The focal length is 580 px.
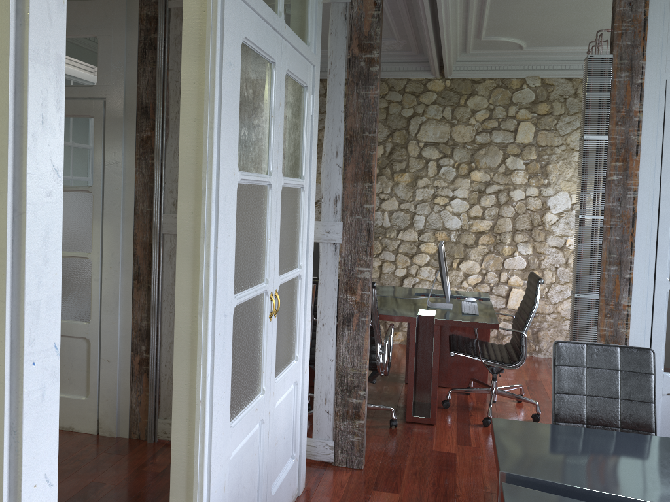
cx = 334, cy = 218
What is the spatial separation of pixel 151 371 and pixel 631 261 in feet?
9.02

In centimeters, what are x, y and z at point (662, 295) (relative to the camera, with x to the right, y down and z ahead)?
(161, 38, 284)

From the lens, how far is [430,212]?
5.99 m

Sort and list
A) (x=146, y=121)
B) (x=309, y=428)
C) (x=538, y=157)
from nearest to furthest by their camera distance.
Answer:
(x=146, y=121) → (x=309, y=428) → (x=538, y=157)

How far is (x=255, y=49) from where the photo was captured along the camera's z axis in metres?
2.10

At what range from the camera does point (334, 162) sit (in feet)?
10.7

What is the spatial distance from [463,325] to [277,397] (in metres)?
1.76

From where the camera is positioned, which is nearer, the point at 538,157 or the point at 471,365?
the point at 471,365

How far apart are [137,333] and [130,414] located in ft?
1.68

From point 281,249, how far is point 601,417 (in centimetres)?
160

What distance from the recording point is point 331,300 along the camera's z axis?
3.28 meters

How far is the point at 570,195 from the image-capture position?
5.70 meters

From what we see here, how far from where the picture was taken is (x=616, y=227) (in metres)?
2.87

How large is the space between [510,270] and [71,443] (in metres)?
4.19

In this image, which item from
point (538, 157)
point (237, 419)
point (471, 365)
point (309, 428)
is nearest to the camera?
point (237, 419)

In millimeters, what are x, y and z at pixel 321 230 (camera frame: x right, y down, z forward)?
(-76, 67, 3273)

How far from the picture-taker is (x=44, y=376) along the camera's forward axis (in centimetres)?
105

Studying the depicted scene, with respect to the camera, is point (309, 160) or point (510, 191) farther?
point (510, 191)

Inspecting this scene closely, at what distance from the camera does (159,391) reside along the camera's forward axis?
3553 mm

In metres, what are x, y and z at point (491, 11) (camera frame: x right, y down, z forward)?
(1.20, -1.59, 4.45)

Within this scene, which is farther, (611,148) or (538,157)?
(538,157)

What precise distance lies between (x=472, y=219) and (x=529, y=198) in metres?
0.60

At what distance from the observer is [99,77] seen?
352cm
